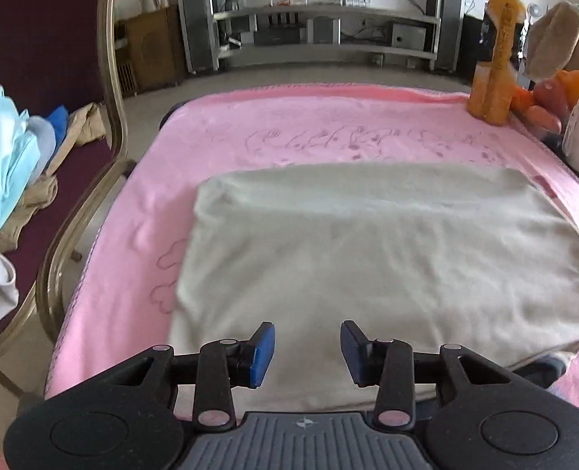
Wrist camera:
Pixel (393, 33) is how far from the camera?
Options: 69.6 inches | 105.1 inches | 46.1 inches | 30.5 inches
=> 69.6 inches
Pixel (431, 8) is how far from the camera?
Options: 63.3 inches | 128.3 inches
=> 63.3 inches
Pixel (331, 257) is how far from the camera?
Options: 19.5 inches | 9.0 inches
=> 9.0 inches
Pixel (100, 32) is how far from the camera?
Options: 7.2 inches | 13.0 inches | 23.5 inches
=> 13.0 inches
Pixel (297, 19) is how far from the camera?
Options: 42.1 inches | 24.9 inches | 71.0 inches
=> 71.0 inches
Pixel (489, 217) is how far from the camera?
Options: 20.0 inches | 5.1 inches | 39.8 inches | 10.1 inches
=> 10.1 inches
